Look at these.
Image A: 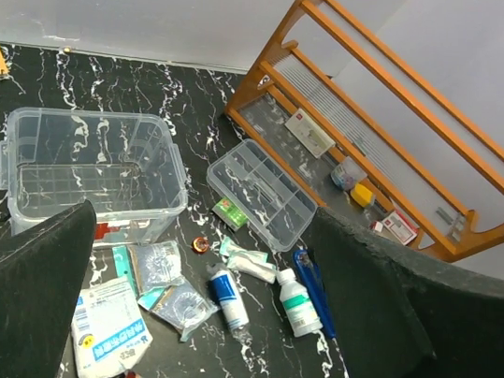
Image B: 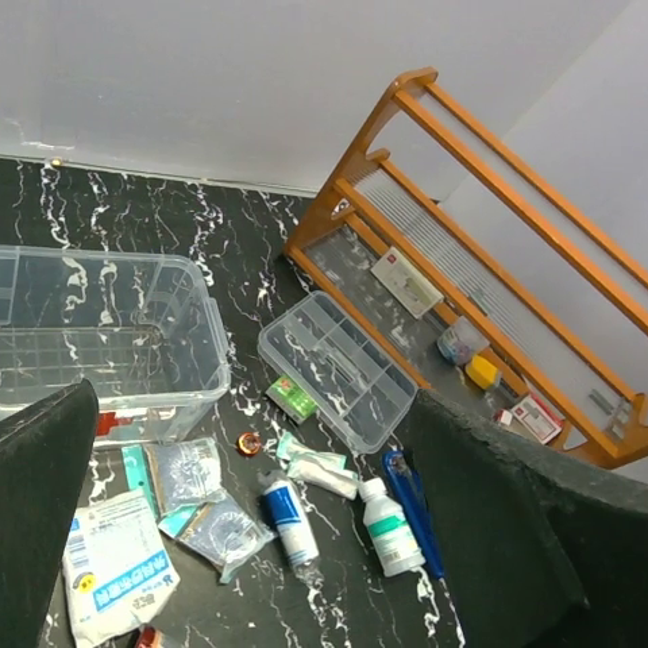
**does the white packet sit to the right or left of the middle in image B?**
Left.

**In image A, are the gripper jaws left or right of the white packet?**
Right.

